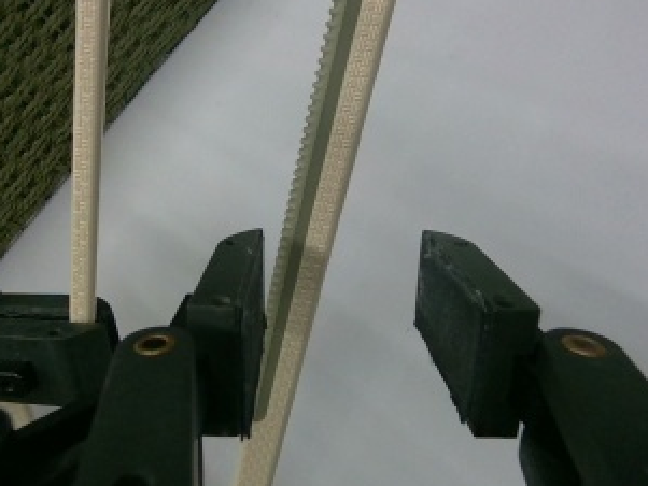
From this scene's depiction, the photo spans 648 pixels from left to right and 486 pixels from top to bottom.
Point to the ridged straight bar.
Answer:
(321, 196)

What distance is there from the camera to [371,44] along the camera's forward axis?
0.084m

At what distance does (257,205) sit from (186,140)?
0.269 feet

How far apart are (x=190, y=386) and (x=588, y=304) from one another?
17.3 centimetres

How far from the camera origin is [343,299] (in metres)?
0.222

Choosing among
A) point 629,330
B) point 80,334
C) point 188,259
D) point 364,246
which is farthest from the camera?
point 188,259

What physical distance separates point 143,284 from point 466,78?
21.2cm

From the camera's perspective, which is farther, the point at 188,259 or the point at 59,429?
the point at 188,259

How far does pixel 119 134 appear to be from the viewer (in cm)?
33.1

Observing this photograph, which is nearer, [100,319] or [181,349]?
[181,349]

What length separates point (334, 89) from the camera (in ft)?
0.282

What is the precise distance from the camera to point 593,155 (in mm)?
207

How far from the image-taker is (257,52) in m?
0.312

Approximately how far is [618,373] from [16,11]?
32.7 centimetres

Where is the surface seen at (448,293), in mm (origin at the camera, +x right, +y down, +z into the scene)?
(23, 10, 90)

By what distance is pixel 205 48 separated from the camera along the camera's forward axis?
0.334m

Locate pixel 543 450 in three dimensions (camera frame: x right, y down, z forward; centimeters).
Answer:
(3.2, 3.0, 7.0)

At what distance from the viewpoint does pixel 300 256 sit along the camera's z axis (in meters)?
0.093
